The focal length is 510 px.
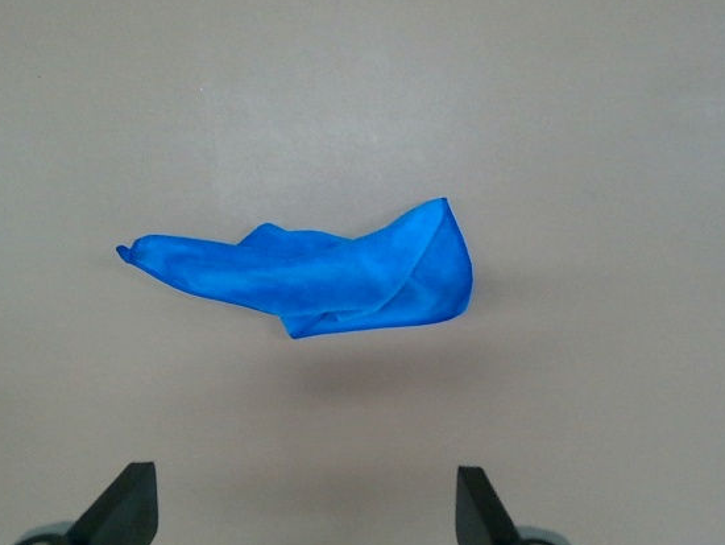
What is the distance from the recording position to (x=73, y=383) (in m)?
0.527

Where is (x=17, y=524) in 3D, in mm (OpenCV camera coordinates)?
(-388, 283, 545)

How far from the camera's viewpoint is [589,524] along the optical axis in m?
0.561

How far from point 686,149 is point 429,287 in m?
0.285

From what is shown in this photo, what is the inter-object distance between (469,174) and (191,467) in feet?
1.400

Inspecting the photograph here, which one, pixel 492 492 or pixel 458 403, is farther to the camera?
pixel 458 403

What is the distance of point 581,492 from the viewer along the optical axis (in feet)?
1.824

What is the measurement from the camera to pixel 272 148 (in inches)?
19.80

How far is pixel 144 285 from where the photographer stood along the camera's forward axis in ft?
1.696

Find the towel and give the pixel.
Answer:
(322,276)

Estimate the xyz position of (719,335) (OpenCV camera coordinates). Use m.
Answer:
(0.371, 0.066, 0.537)

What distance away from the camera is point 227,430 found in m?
0.538

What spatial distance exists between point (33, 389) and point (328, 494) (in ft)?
1.108

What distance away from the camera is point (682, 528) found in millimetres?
564

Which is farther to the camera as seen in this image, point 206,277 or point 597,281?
point 597,281

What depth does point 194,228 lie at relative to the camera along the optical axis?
1.677 feet

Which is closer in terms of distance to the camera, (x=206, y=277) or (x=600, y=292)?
(x=206, y=277)

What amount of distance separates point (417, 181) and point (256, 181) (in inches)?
6.28
